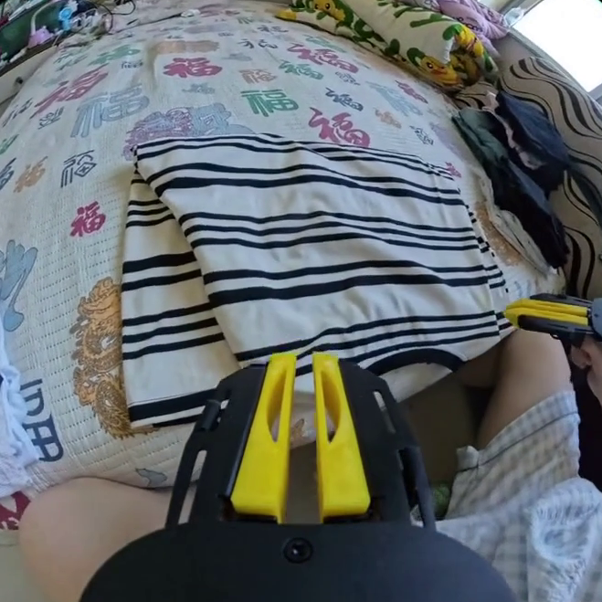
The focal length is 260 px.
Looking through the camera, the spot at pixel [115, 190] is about 26.7 cm away.
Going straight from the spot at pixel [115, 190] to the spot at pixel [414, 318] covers 41.9 cm.
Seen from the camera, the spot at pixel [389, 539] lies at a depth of 3.7 cm.
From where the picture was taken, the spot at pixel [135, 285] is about 23.2 cm away.
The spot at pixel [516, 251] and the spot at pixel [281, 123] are 59.0 cm apart.
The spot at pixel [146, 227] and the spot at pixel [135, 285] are 7.3 cm apart.
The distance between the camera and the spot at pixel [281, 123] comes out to 38.6 cm.
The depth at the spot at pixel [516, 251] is 49.7 cm.
